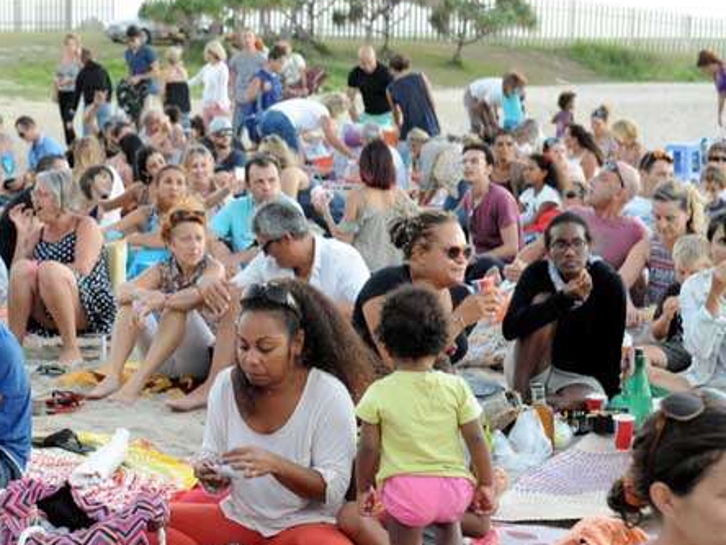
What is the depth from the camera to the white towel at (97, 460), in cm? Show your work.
Edges: (73, 484), (128, 429)
Real span parallel to the image plane: about 32.3 cm
Span in pixels = sqrt((128 - 73)^2 + (484 - 429)^2) = 78 px
Focal length: about 1650 px
Distance = focal length * real span / span in pixels = 1650 * 32.3 / 78 = 683.3 cm
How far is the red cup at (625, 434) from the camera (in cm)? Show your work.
Edges: (624, 413), (624, 451)
Real span parallel to the image plane: about 17.3 cm
Span in pixels = 451 - 413 = 38 px
Distance = focal length * real span / span in pixels = 1650 * 17.3 / 38 = 751.2 cm
